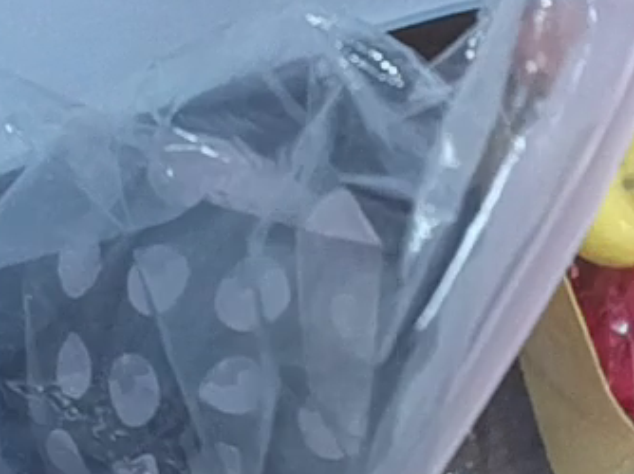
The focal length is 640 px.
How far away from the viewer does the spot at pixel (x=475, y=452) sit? 22.1 centimeters
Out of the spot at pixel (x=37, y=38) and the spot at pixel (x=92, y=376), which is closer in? the spot at pixel (x=92, y=376)
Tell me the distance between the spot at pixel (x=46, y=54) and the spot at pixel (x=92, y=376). 36.0 centimeters
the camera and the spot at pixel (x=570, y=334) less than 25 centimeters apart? yes
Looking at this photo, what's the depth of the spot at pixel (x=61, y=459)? 20.2 centimeters
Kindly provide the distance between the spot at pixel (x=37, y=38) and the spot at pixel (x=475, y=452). 43.7 centimeters
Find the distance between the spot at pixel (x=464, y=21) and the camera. 63.1 centimeters
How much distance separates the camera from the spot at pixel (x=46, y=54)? 47.1 centimeters
